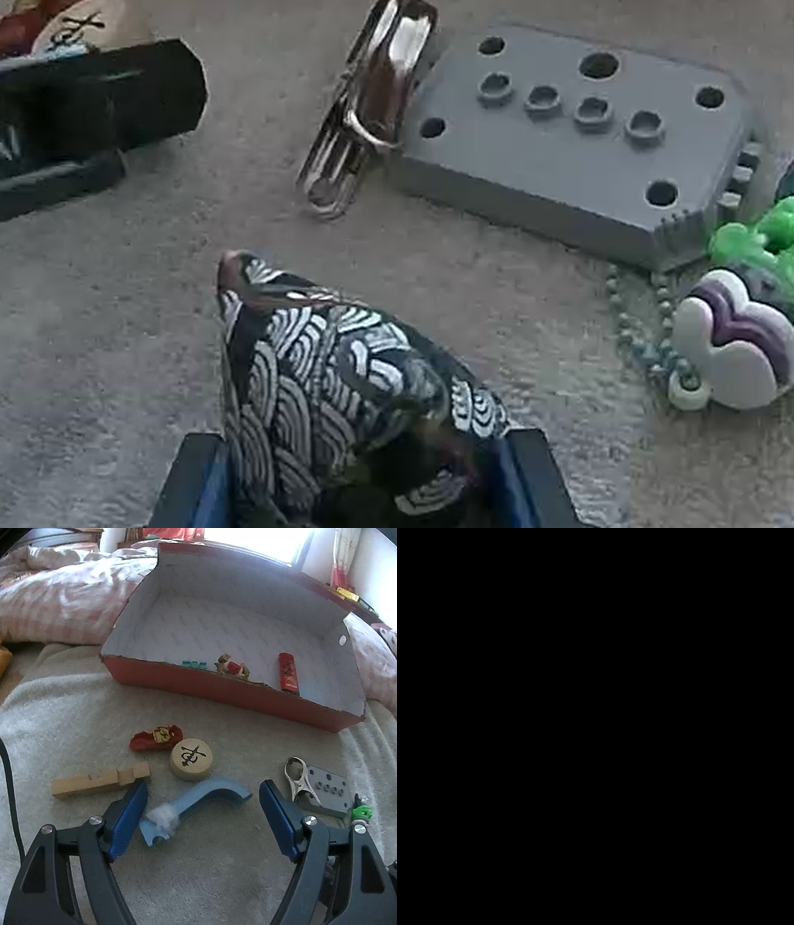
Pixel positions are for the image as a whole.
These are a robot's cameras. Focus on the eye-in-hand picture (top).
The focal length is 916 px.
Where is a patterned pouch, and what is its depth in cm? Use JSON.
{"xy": [348, 418], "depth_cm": 10.3}
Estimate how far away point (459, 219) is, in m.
0.164
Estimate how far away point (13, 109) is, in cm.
11.6
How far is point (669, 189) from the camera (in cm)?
14.6
